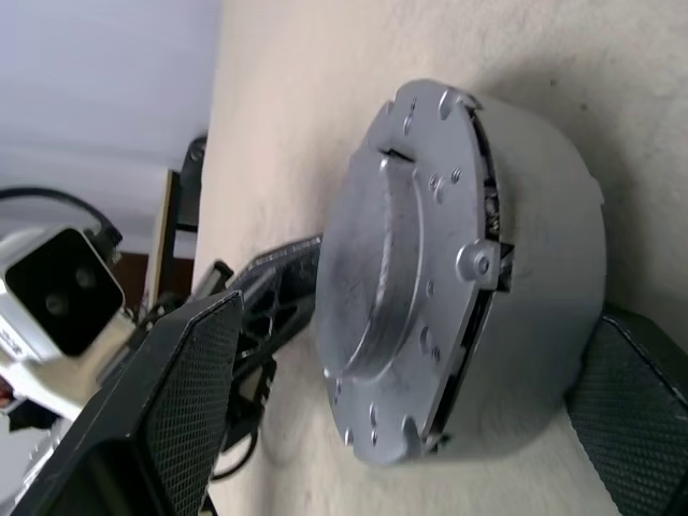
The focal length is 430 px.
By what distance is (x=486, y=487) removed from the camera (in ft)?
0.340

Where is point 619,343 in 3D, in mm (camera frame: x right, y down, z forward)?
(47, 14, 70)

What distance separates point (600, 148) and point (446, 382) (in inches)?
2.36

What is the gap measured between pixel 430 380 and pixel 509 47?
9.3 cm

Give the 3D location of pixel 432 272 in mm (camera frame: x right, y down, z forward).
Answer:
(18, 3, 81)

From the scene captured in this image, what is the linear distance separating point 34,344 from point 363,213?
0.461 ft

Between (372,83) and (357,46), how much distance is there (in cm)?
2.8

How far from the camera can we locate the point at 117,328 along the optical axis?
0.635ft

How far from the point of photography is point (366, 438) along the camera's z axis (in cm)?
9.5

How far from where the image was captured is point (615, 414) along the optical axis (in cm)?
7.1

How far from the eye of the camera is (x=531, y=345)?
7.5 centimetres

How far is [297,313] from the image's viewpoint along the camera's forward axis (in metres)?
0.146

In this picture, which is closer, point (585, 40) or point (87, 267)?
point (585, 40)

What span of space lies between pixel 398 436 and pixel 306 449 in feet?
0.433

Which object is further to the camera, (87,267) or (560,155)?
(87,267)

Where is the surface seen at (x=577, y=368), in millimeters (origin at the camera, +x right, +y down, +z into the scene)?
(45, 21, 79)

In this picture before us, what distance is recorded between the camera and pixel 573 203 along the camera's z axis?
0.073 m

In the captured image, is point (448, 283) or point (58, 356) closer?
point (448, 283)

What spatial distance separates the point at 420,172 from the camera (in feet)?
0.298

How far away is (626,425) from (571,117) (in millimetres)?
66

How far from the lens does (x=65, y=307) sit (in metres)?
0.166
